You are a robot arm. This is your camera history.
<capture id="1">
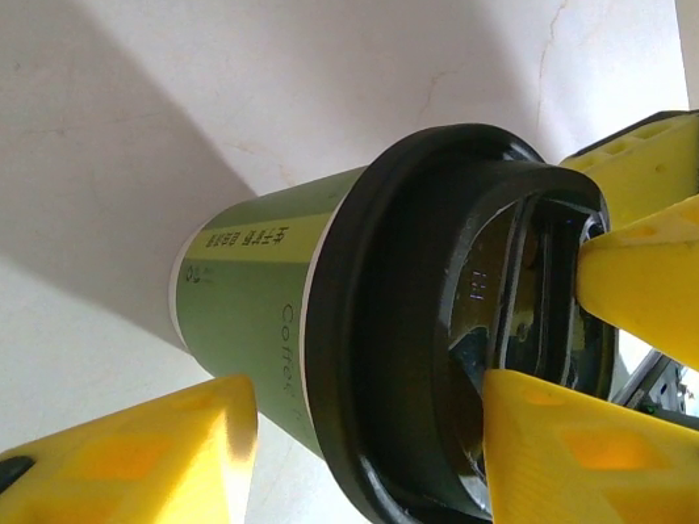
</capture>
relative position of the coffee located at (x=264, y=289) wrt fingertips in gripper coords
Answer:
left 2.1 centimeters, then up 0.7 centimeters, then forward 2.4 centimeters
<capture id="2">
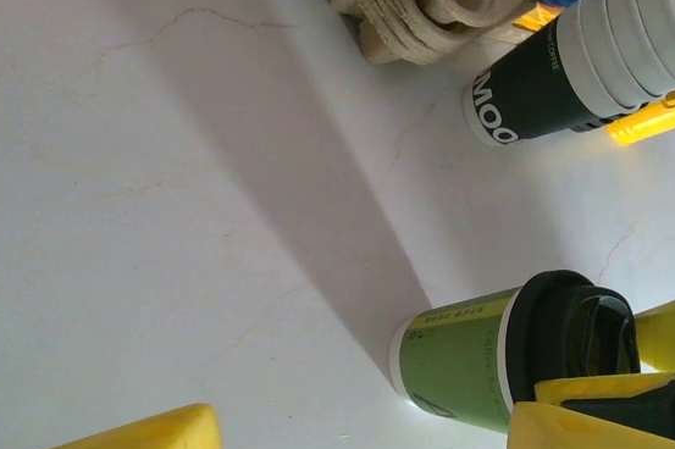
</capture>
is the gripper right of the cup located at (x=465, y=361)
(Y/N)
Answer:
N
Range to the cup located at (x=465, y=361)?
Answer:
approximately 24.0 centimeters
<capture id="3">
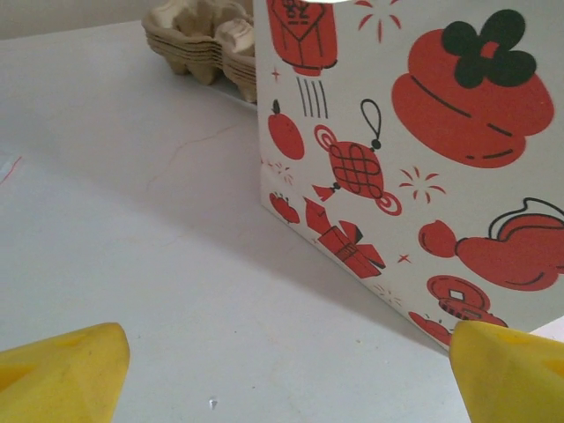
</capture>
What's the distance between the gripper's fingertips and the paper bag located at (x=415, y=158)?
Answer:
approximately 10.7 centimeters
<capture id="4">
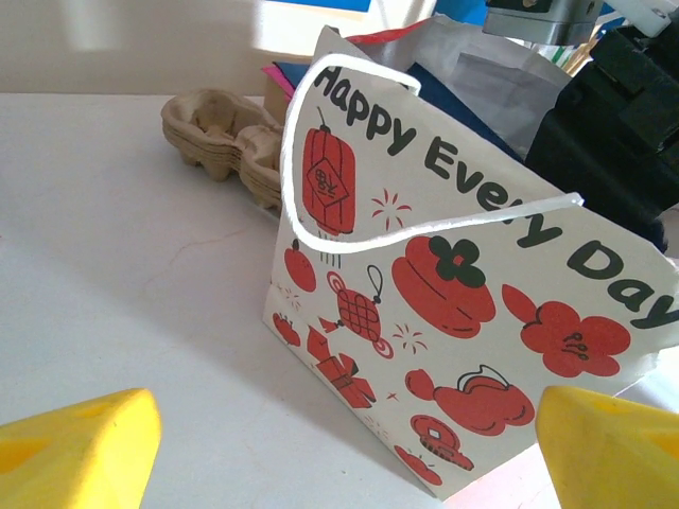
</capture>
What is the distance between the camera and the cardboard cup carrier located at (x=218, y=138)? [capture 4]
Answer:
approximately 44.1 centimeters
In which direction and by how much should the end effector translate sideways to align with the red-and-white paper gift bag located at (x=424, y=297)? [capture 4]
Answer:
right 4.2 centimeters
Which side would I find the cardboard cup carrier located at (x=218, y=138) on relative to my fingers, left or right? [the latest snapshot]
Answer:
left
